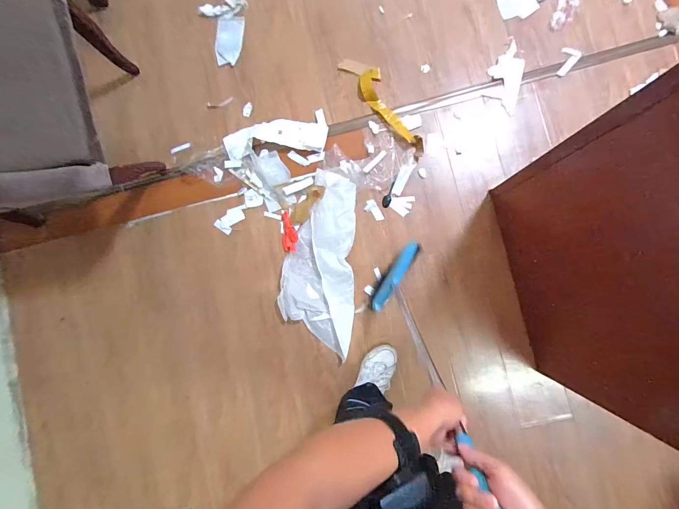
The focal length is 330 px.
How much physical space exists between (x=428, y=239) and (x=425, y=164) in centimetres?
25.2

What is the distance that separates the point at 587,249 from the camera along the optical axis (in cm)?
81.3

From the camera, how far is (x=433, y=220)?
1111 mm

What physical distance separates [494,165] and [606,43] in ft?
1.823

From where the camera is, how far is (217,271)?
3.472 ft

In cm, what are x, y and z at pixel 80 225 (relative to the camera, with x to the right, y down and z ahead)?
(-80.9, -9.1, 104.0)

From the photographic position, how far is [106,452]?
1.010 m

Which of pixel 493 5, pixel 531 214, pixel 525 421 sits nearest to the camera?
pixel 531 214

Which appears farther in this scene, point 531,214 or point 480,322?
point 480,322

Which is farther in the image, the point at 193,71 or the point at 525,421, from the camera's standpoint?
the point at 193,71

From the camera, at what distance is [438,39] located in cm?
113.7

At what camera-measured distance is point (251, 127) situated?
111.1 centimetres

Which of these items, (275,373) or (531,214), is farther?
(275,373)

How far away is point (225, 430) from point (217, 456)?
0.081 m

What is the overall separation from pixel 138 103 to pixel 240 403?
102.7 centimetres

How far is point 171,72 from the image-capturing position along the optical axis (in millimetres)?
1132

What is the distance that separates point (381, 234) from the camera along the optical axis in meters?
1.115

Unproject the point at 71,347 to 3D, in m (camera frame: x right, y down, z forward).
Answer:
(-0.832, 0.290, 1.033)

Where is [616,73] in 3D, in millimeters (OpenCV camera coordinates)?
(917, -599, 1103)

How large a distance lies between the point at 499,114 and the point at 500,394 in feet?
2.986

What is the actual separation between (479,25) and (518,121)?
1.191ft

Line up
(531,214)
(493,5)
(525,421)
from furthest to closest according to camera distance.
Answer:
(493,5)
(525,421)
(531,214)

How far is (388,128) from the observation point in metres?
1.121
